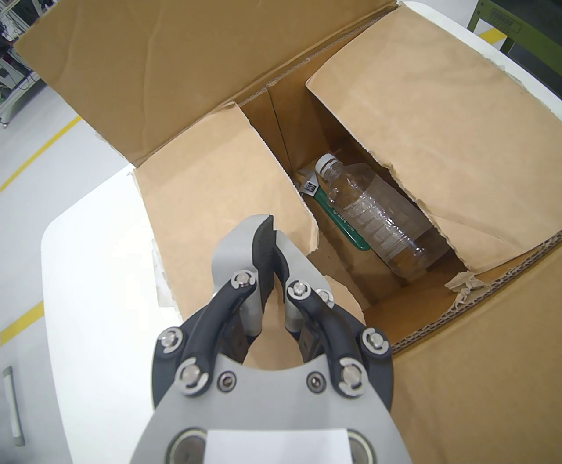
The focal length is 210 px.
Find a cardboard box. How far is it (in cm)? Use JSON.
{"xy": [405, 96], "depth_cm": 15.1}
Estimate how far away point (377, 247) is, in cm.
24.5
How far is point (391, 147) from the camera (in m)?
0.145
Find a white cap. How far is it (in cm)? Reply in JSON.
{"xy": [325, 160], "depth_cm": 27.9}
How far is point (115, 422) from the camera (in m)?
0.299
